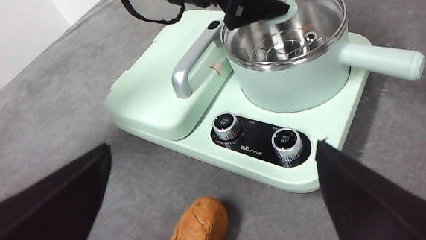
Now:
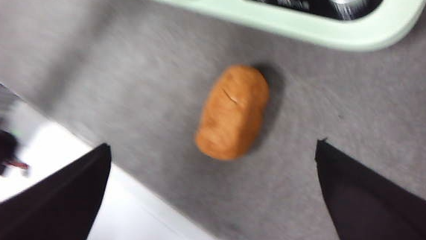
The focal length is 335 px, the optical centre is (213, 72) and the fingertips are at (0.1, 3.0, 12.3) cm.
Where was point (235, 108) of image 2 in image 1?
[201, 228]
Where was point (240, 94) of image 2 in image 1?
[206, 217]
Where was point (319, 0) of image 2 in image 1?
[269, 151]
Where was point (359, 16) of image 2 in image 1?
[294, 165]
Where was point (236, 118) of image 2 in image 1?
[201, 237]
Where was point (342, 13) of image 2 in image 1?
[283, 160]
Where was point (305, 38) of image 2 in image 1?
[257, 176]
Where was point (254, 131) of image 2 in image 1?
out of view
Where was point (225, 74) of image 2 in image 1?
[195, 201]
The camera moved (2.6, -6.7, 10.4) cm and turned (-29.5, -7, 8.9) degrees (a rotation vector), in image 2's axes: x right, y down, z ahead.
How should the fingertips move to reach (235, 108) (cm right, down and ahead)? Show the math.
Same point in image 1: (201, 228)
Lens distortion: small
With the camera's turn undone = (201, 228) rotated by (29.5, 7, -8.9) degrees = (251, 43)
Disparity in y = 43 - 108 = -65 px
Pixels from centre = 43 - 72 = -29 px
Depth = (focal length * move down - pixels from centre * move ahead) / disparity = (335 * (-6.7) - (-29) * 10.4) / (-65) = (-2244.5 - (-301.6)) / (-65) = -1942.9 / (-65) = 29.9 cm
Right of the camera = (x - centre x) * depth / focal length = (235 - 213) * 29.9 / 335 = 2.0 cm
Down from the camera = (y - centre y) * depth / focal length = (108 - 72) * 29.9 / 335 = 3.2 cm
From the fingertips = (right, down, depth) - fingertips = (2.0, 3.2, 29.9) - (0.1, 3.0, 12.3) = (1.9, 0.2, 17.6) cm
If I closed now, would that point be between the fingertips? no
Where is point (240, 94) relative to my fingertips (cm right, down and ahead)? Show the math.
Same point in image 1: (206, 217)
Lens distortion: small
With the camera's turn undone = (206, 217) rotated by (29.5, 7, -8.9) degrees = (255, 33)
Disparity in y = 33 - 94 = -61 px
Pixels from centre = 33 - 72 = -39 px
Depth = (focal length * move down - pixels from centre * move ahead) / disparity = (335 * (-6.7) - (-39) * 10.4) / (-61) = (-2244.5 - (-405.6)) / (-61) = -1838.9 / (-61) = 30.1 cm
Right of the camera = (x - centre x) * depth / focal length = (240 - 213) * 30.1 / 335 = 2.4 cm
Down from the camera = (y - centre y) * depth / focal length = (94 - 72) * 30.1 / 335 = 2.0 cm
From the fingertips = (right, down, depth) - fingertips = (2.4, 2.0, 30.1) - (0.1, 3.0, 12.3) = (2.3, -1.0, 17.8) cm
If I closed now, would that point be between the fingertips? no
